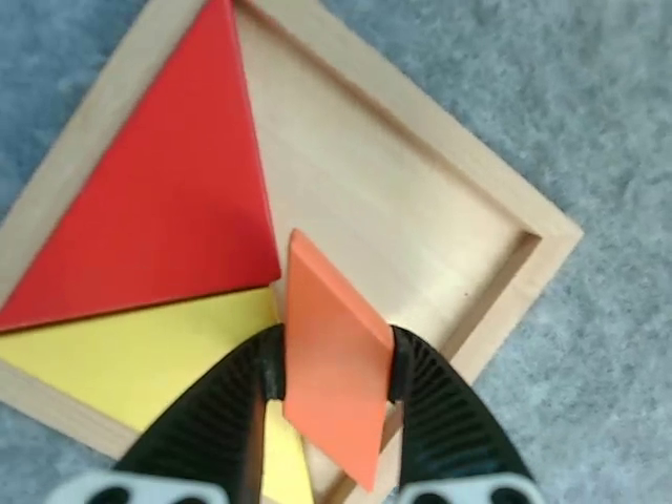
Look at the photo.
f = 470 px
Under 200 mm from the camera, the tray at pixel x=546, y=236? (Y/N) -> Y
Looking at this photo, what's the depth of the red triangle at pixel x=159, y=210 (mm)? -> 115 mm
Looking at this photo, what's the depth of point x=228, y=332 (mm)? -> 124 mm
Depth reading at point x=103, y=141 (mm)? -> 112 mm
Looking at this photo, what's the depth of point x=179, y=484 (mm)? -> 73 mm
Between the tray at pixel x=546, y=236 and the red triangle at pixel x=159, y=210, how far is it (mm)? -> 102 mm
